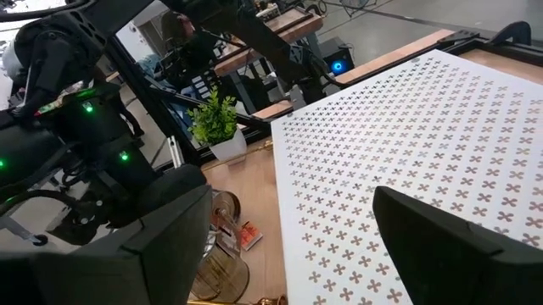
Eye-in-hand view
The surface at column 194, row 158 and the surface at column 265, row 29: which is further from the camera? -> The surface at column 194, row 158
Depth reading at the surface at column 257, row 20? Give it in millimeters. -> 504 mm
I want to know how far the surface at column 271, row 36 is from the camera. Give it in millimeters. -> 540 mm
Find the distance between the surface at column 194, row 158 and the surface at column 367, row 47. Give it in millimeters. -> 3093 mm
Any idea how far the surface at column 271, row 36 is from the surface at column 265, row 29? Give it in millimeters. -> 22 mm
